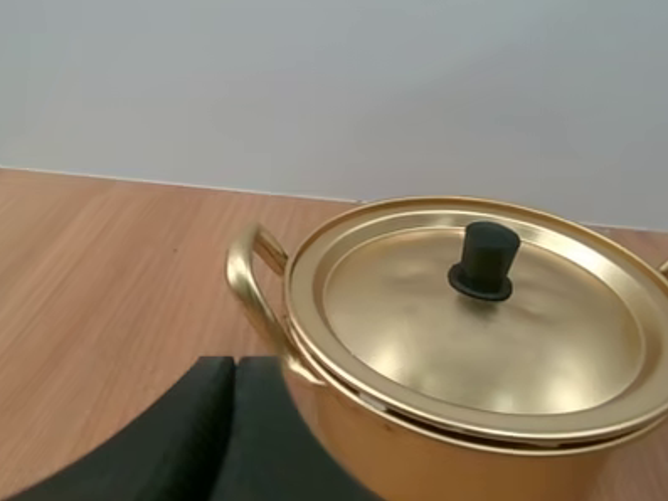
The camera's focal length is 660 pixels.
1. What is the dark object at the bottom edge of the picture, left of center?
Apparently part of the gripper
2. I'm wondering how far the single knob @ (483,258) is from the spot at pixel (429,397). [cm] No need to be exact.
7
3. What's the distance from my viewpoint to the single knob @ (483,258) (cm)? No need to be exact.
26
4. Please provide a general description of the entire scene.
A gold-colored metal pot with a matching lid and a black knob stands on a wood-grain surface. A plain, pale wall is visible behind it. Part of a dark gripper extends into the view from the bottom edge.
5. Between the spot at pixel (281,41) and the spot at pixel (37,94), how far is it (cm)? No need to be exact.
19
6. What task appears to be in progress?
Possibly reaching for a covered pot
